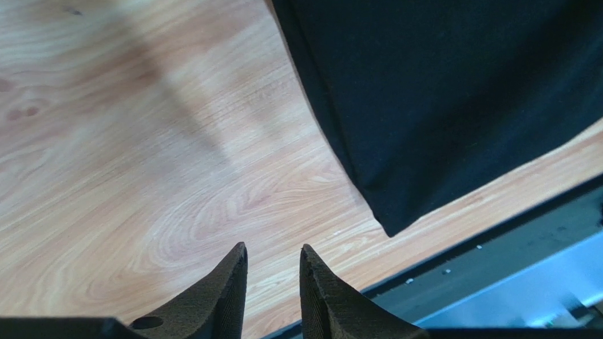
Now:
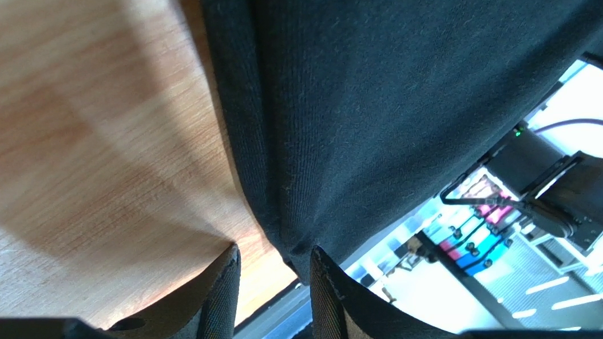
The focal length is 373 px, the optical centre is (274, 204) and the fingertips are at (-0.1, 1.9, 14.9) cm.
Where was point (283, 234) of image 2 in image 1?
[357, 182]
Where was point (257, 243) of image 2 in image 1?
[342, 187]
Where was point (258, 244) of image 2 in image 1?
[344, 189]
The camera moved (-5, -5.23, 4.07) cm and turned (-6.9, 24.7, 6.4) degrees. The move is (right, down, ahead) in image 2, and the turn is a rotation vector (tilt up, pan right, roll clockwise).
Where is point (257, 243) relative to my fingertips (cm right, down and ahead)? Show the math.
Same point in image 1: (342, 187)
Lens distortion: small
Without the rotation = (342, 187) rotated by (6.9, -24.7, -6.4) degrees = (173, 142)
Shift in y = 142 - 243 = -101 px
Pixels from centre = 142 - 204 = -62 px
Depth = (focal length * move down - pixels from centre * move ahead) / shift = (373 * (-5.23) - (-62) * 4.07) / (-101) = (-1950.79 - (-252.34)) / (-101) = -1698.45 / (-101) = 16.8 cm
Right of the camera = (x - centre x) * depth / focal length = (257 - 274) * 16.8 / 373 = -0.8 cm
Down from the camera = (y - centre y) * depth / focal length = (243 - 204) * 16.8 / 373 = 1.8 cm
From the fingertips = (right, down, depth) - fingertips = (-0.8, 1.8, 16.8) - (-0.1, 1.9, 14.9) = (-0.7, -0.1, 1.9) cm
Between the fingers? maybe
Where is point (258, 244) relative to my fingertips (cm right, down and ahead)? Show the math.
Same point in image 1: (344, 189)
Lens distortion: small
Without the rotation = (344, 189) rotated by (6.9, -24.7, -6.4) degrees = (176, 144)
Shift in y = 144 - 244 = -100 px
Pixels from centre = 144 - 204 = -60 px
Depth = (focal length * move down - pixels from centre * move ahead) / shift = (373 * (-5.23) - (-60) * 4.07) / (-100) = (-1950.79 - (-244.2)) / (-100) = -1706.59 / (-100) = 17.1 cm
Right of the camera = (x - centre x) * depth / focal length = (258 - 274) * 17.1 / 373 = -0.7 cm
Down from the camera = (y - centre y) * depth / focal length = (244 - 204) * 17.1 / 373 = 1.8 cm
From the fingertips = (right, down, depth) - fingertips = (-0.7, 1.8, 17.1) - (-0.1, 1.9, 14.9) = (-0.6, -0.1, 2.2) cm
Between the fingers? maybe
